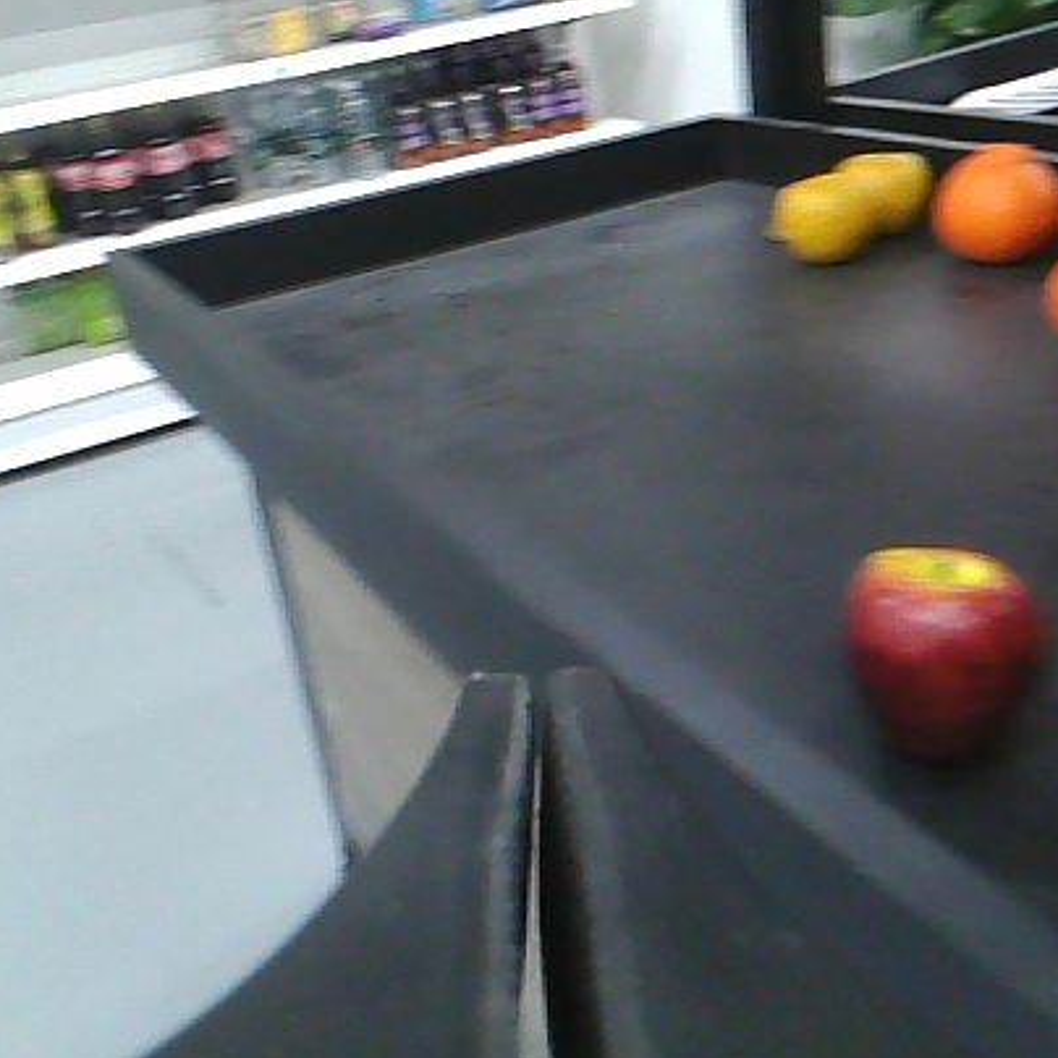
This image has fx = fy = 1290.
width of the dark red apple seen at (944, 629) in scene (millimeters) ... 72
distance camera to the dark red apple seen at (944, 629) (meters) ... 0.502
